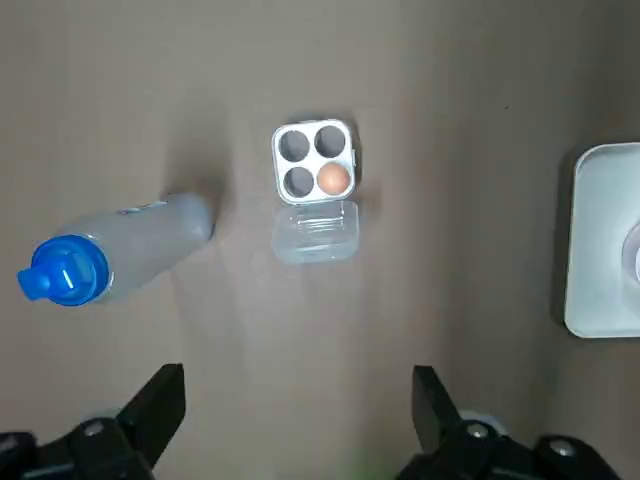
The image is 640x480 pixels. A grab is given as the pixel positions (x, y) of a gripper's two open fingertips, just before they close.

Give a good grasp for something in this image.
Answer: [[316, 227], [321, 265]]

